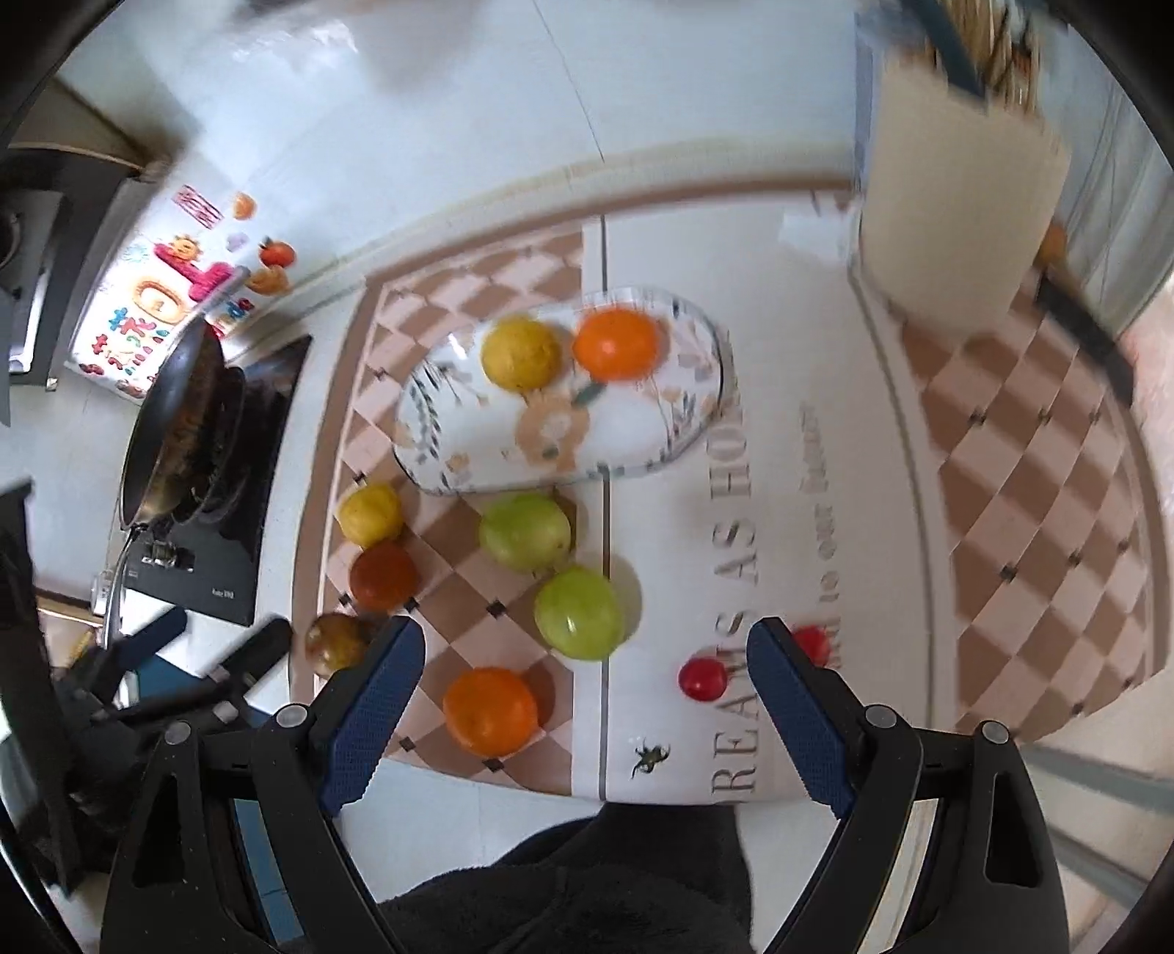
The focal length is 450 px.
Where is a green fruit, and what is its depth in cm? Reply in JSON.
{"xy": [577, 607], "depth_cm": 26.4}
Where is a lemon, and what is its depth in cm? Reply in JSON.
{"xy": [519, 352], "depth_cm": 31.5}
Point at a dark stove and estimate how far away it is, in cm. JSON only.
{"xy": [202, 561], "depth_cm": 48.8}
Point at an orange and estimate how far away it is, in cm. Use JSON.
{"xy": [491, 710], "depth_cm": 26.1}
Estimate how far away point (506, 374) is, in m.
0.322
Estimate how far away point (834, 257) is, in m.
0.315
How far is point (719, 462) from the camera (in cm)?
31.0
